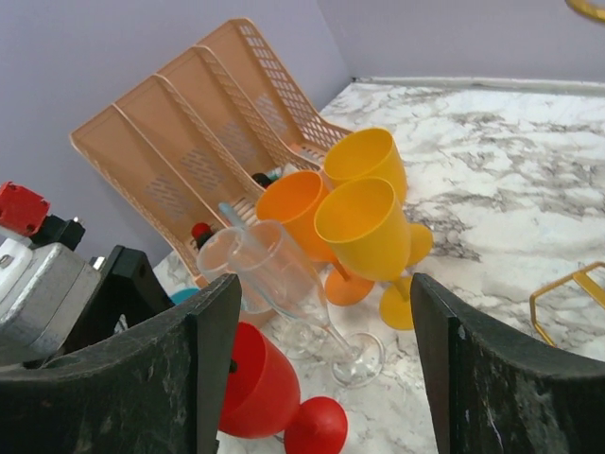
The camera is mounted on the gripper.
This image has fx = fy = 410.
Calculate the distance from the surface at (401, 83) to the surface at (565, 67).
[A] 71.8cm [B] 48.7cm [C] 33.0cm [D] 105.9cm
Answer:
[C] 33.0cm
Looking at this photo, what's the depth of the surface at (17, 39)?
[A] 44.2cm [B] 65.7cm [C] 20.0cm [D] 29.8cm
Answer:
[B] 65.7cm
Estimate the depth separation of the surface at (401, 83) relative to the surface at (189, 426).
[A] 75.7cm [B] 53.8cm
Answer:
[A] 75.7cm
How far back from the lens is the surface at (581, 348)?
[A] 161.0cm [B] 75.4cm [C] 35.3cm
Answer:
[C] 35.3cm
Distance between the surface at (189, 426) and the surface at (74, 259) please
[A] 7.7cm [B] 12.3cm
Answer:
[B] 12.3cm
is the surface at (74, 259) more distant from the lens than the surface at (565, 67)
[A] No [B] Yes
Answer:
[A] No
